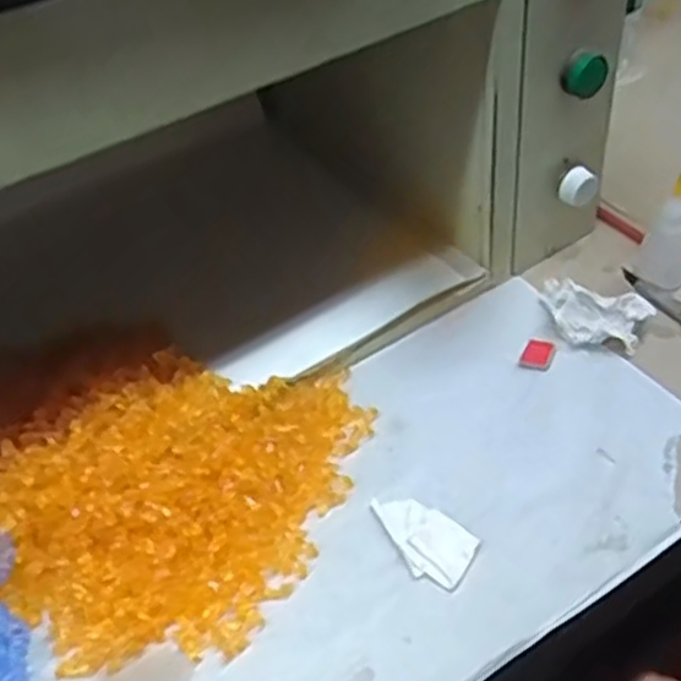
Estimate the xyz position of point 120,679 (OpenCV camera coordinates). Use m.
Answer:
(-0.110, 0.169, 0.422)

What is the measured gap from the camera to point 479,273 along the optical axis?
0.575m

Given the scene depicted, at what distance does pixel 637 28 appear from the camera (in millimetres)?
801

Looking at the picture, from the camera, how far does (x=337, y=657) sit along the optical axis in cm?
41.8

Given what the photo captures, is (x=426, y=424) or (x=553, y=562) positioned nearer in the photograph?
(x=553, y=562)

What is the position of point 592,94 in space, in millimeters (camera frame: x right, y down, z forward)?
(159, -155, 528)

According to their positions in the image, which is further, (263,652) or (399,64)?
(399,64)

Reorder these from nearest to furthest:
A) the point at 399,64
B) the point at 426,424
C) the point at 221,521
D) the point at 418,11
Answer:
the point at 418,11, the point at 221,521, the point at 426,424, the point at 399,64

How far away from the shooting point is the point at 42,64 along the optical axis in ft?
1.155

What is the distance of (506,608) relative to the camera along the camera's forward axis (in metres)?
0.420

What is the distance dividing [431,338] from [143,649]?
26.7cm

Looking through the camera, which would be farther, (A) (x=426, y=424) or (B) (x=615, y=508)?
(A) (x=426, y=424)

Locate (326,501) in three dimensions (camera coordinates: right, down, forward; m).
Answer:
(-0.008, 0.092, 0.481)

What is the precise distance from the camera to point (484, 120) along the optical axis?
51.4cm

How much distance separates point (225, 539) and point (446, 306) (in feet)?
0.737

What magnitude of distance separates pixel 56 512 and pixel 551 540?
26.9 centimetres

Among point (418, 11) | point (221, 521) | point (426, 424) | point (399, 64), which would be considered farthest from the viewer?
point (399, 64)

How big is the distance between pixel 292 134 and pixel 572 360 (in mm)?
329

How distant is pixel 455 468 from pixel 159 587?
17.6cm

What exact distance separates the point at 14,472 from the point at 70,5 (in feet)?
0.827

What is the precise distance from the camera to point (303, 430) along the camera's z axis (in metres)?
0.504

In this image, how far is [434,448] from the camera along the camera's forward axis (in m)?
0.500

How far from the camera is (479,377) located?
53.8cm
